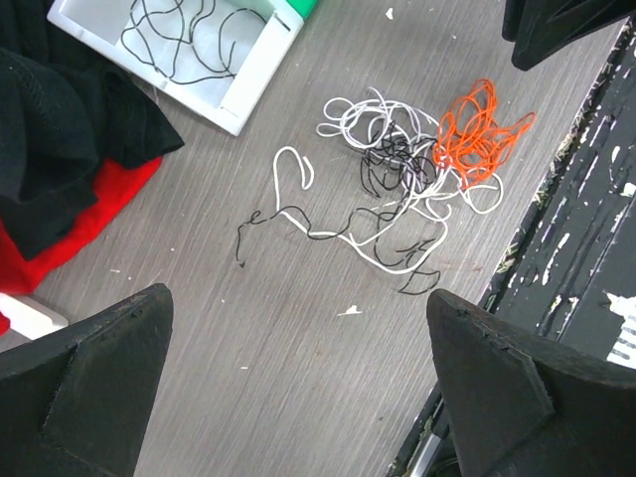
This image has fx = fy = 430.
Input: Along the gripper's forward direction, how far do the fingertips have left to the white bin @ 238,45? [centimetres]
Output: 33
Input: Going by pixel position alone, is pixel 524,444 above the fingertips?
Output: no
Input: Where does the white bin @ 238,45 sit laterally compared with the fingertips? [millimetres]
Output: 61 left
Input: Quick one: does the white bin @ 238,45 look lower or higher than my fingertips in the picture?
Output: higher
